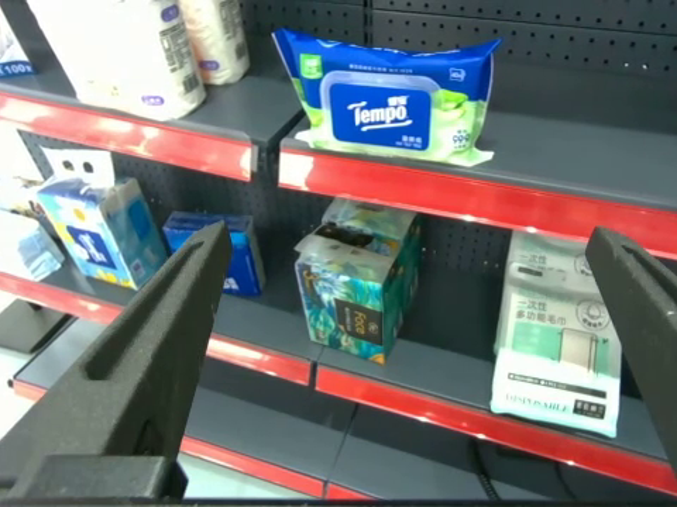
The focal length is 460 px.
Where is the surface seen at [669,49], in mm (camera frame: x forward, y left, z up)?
(540, -406, 250)

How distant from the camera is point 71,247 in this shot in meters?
0.841

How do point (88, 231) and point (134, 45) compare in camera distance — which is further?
point (88, 231)

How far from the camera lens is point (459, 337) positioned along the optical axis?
762 mm

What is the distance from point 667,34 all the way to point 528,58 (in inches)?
6.33

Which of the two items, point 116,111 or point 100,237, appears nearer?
point 116,111

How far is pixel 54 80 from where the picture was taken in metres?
0.597

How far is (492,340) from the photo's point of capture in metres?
0.757

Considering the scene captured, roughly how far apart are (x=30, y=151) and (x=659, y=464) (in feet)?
4.927

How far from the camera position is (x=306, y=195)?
88.3 centimetres

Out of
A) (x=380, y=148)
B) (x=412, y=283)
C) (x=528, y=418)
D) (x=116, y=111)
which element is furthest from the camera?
(x=412, y=283)

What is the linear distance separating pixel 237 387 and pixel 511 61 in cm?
86.7

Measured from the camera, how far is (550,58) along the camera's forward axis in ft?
1.947

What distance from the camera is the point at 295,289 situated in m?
0.861

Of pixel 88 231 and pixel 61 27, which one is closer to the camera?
pixel 61 27

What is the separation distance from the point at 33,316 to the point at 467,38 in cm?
141.2

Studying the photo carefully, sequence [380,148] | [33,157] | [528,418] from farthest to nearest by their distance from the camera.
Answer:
[33,157], [528,418], [380,148]

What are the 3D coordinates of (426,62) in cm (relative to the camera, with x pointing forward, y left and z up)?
(38.5, -7.4, 15.9)

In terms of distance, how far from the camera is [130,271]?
82.5 centimetres

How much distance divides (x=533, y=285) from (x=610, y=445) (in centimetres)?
24.6

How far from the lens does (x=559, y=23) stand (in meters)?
0.566

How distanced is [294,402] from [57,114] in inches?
28.66

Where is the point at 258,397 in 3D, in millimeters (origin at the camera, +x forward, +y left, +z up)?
(1060, 175, -326)
